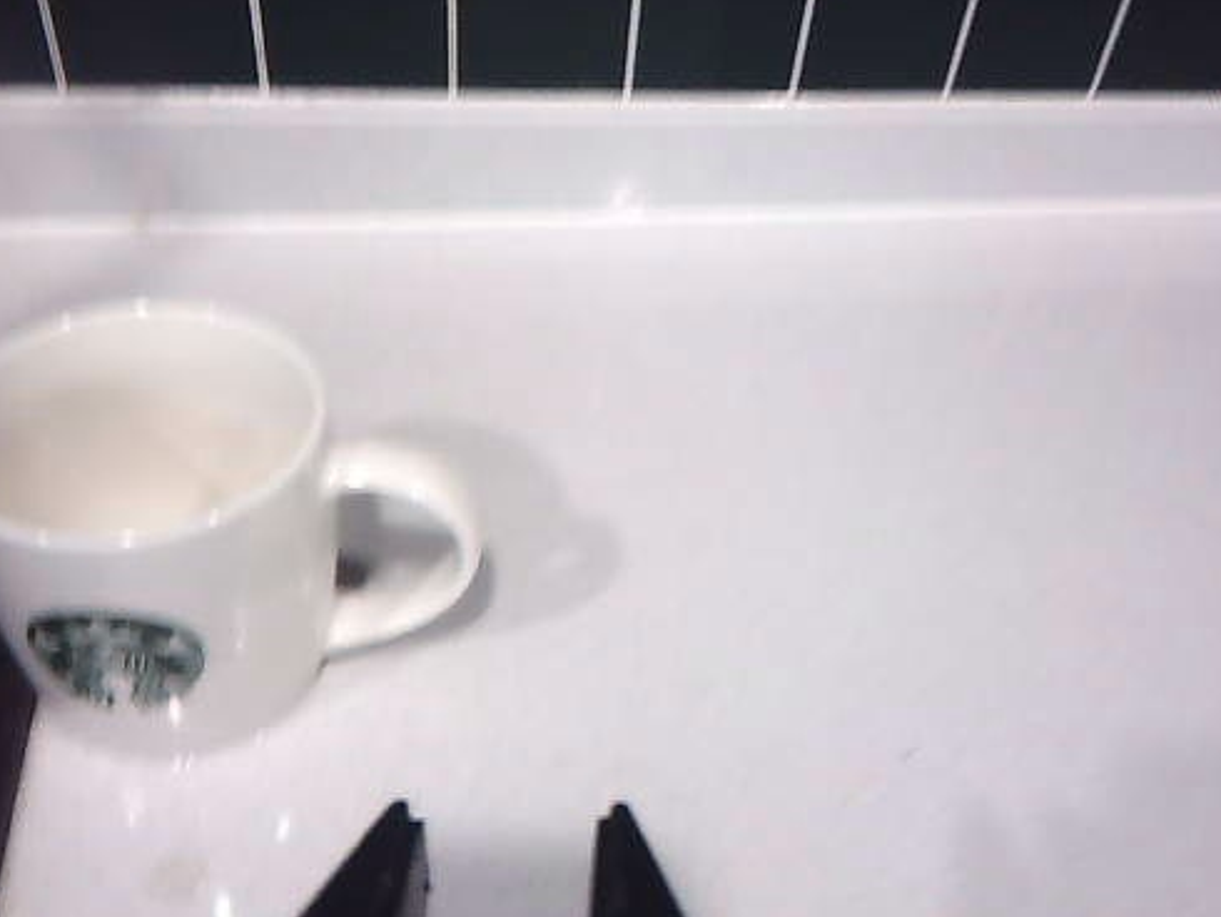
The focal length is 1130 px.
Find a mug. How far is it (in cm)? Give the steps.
Pixel: (140, 482)
Opposite edges: (102, 307), (301, 692)
Size in the image = sqrt((301 - 102)^2 + (692 - 307)^2) = 433 px
Actual size: about 11.3 cm
Depth = focal length * actual size / size in the image = 1130 * 11.3 / 433 = 29.5 cm
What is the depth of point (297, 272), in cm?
46.8
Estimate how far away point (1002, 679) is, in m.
0.342
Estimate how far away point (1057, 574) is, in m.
0.377
